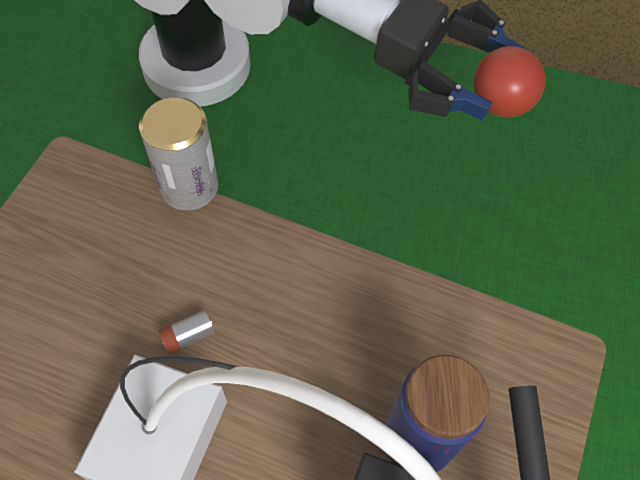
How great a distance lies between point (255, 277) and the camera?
740 mm

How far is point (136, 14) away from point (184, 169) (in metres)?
0.33

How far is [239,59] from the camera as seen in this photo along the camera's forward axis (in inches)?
33.14

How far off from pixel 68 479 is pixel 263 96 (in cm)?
48.3

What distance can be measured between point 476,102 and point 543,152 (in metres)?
0.23

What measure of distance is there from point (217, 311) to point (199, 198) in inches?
5.03

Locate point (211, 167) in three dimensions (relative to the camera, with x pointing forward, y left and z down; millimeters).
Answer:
(740, 116, -77)

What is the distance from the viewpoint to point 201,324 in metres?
0.69

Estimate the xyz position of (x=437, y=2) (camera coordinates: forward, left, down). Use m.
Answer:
(0.659, -0.112, -0.225)

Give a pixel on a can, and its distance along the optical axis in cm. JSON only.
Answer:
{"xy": [180, 152], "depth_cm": 67.9}

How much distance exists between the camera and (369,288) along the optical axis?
2.418 ft

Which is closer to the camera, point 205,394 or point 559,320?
point 205,394

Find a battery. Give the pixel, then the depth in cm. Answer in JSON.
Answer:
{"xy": [186, 331], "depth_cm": 68.3}

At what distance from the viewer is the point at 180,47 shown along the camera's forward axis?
2.614ft

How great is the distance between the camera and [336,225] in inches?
30.46

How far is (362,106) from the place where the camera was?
33.69 inches

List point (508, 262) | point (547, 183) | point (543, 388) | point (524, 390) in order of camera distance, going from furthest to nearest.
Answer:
point (547, 183), point (508, 262), point (543, 388), point (524, 390)

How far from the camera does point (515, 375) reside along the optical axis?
0.69 metres
